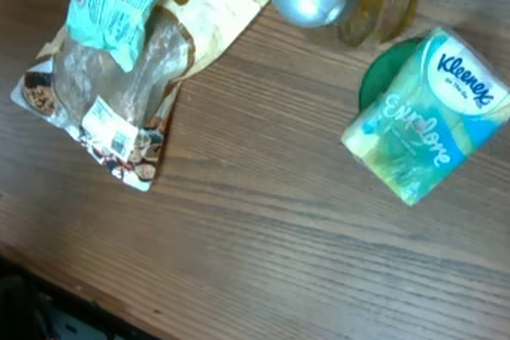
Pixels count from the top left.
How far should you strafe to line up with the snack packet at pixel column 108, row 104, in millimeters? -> Roughly 151 millimeters to the left for the snack packet at pixel column 108, row 104.
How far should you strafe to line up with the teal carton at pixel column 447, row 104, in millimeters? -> Roughly 71 millimeters to the right for the teal carton at pixel column 447, row 104.
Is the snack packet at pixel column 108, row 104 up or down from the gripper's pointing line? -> For pointing at the snack packet at pixel column 108, row 104, the required vertical shift in gripper coordinates is down.
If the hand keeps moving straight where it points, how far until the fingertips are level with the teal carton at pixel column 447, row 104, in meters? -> 0.137 meters or so.
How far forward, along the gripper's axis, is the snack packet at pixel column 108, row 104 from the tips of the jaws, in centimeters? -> Looks like 29.3 centimeters.
